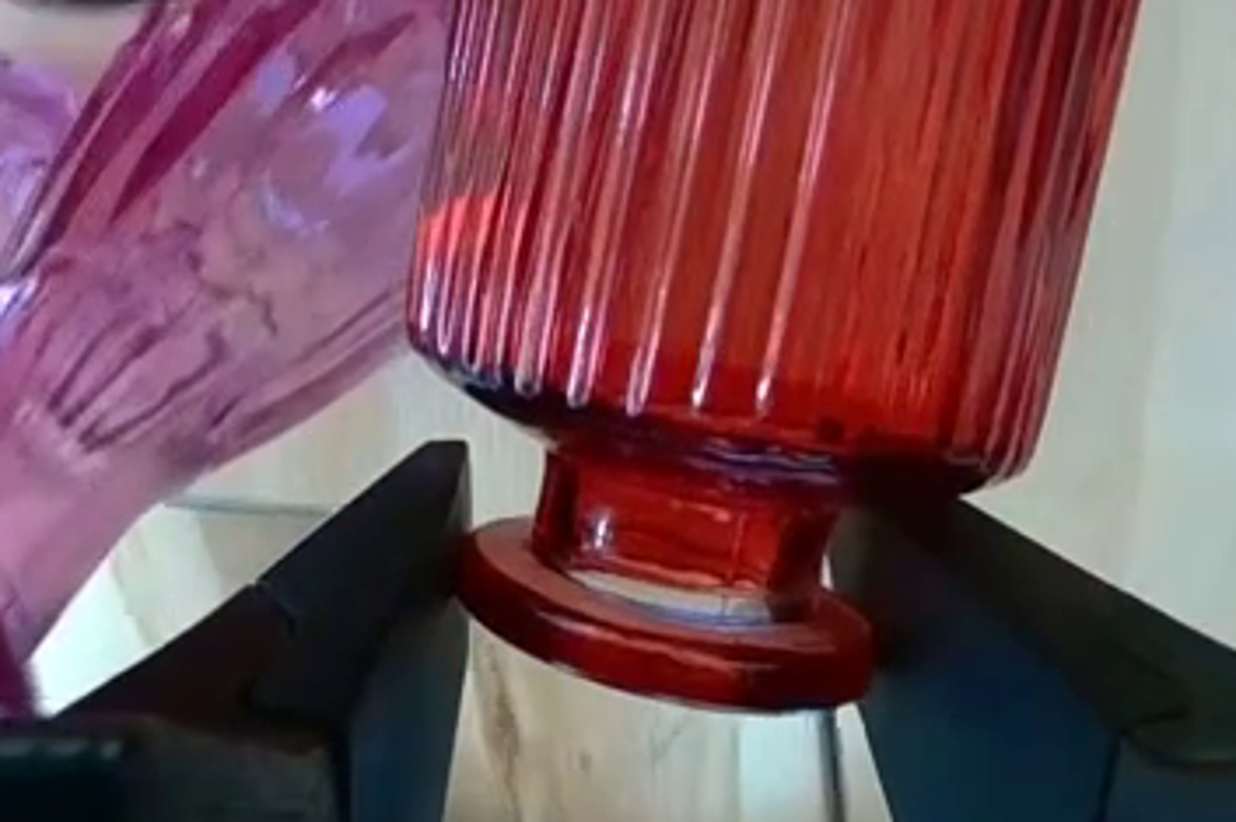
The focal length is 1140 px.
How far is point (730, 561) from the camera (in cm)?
8.2
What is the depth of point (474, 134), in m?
0.085
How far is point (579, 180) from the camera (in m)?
0.079
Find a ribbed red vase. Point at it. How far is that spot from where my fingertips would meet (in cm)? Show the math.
Where the fingertips would meet: at (669, 502), depth ≈ 11.0 cm
Ribbed red vase: at (800, 50), depth ≈ 7.5 cm
Forward = object depth - fingertip depth = 7.5 - 11.0 = -3.5 cm
Right of the fingertips ≈ 0.6 cm
Down from the fingertips ≈ -3.6 cm
Straight-line distance = √(forward² + right² + down²) = √((-3.5)² + 0.6² + (-3.6)²) = 5.1 cm
